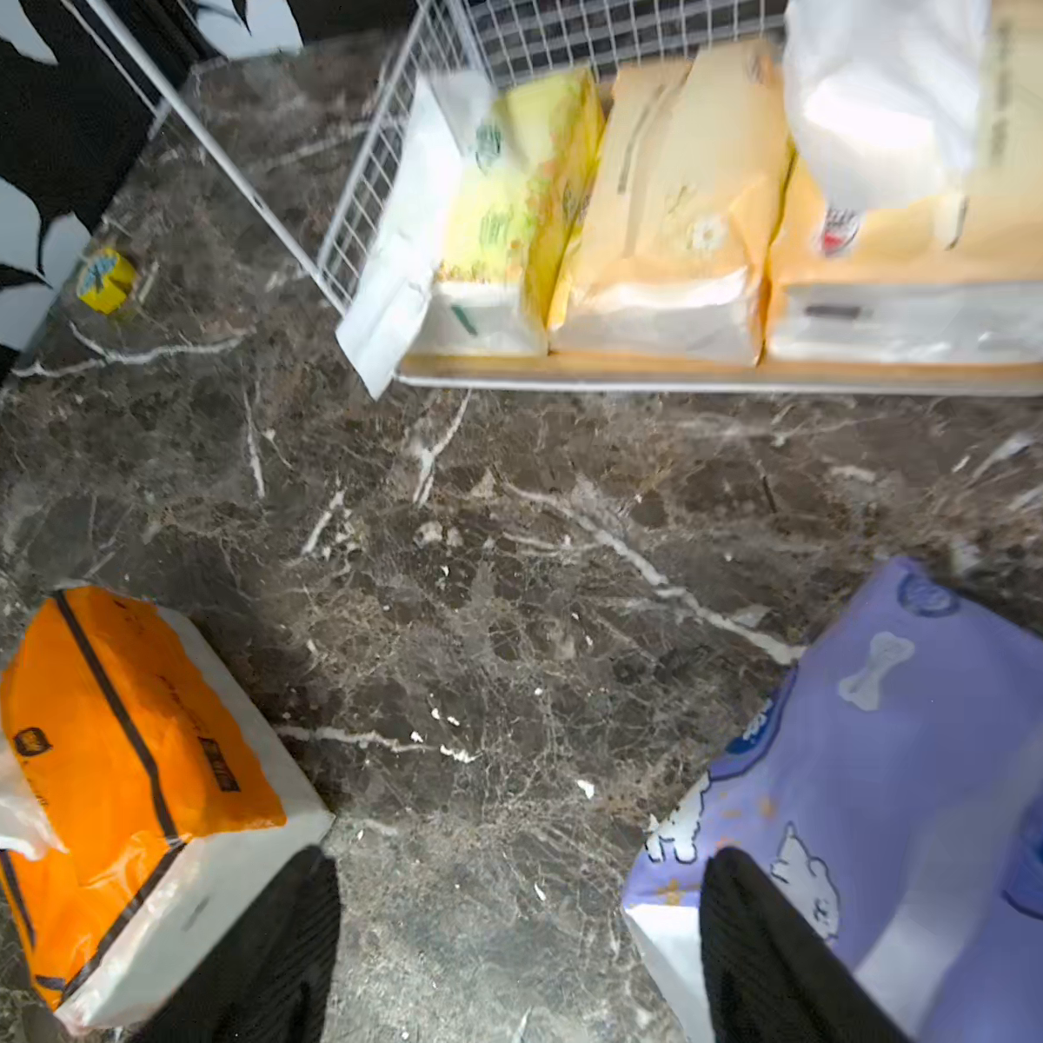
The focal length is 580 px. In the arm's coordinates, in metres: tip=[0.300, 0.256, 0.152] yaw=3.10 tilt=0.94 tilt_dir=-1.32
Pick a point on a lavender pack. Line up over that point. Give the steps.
Lavender pack: at (994, 795)
Going straight down, the gripper lands at: (637, 846)
Error right in the picture ≈ 0.092 m
Error up in the picture ≈ 0.013 m
Picture right, in the arm's axes = (cos(yaw), sin(yaw)) = (cos(3.10), sin(3.10)) = (-0.999, 0.042)
Picture up, in the arm's axes = (-sin(yaw), cos(yaw)) = (-0.042, -0.999)
Move = error right × picture right + error up × picture up = 0.092 × (-0.999, 0.042) + 0.013 × (-0.042, -0.999) = (-0.092, -0.009) m
Target = tip + move = (0.300, 0.256) + (-0.092, -0.009) = (0.208, 0.247) m
Length of the move = √((-0.092)² + (-0.009)²) = 0.092 m
Already lined up (within 0.02 m)? 0.092 ≥ 0.02, so no
